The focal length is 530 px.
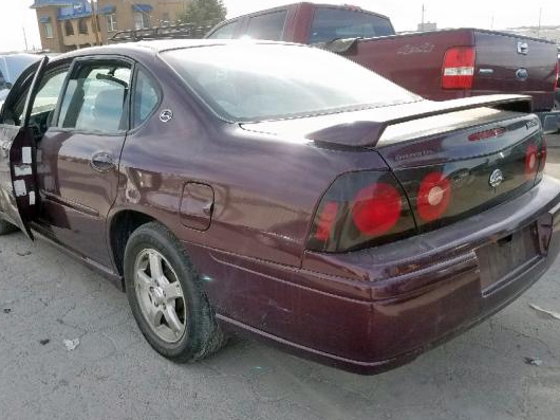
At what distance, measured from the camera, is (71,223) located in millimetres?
3255

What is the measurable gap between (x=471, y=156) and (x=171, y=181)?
50.3 inches

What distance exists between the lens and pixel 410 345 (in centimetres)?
193

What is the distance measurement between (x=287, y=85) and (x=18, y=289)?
2401mm

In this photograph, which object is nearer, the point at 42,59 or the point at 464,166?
the point at 464,166

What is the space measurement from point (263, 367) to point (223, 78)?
1471 millimetres

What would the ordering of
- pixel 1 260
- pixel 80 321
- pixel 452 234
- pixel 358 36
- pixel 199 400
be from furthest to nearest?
pixel 358 36 > pixel 1 260 > pixel 80 321 > pixel 199 400 > pixel 452 234

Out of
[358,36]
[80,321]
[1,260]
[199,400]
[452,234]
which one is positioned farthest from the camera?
[358,36]

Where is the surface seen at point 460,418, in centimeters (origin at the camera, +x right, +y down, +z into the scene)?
(75, 87, 226)

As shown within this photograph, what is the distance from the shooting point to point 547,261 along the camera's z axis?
2591 mm

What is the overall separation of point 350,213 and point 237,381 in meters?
1.18

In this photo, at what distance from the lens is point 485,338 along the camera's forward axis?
2854mm

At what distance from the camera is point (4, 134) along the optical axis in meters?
3.80

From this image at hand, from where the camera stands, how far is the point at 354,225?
187cm

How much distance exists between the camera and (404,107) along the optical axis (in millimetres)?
2729

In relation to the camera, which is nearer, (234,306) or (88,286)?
(234,306)

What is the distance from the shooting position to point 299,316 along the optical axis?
78.3 inches

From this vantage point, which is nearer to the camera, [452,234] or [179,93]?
[452,234]

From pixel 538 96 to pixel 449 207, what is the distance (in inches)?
169

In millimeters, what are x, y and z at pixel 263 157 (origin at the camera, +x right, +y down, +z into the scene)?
(-64, -207, 2069)

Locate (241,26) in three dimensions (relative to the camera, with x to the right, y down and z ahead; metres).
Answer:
(-0.51, -2.43, 7.00)

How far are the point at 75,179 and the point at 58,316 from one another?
0.88 m

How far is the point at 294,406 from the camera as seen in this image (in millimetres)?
2376
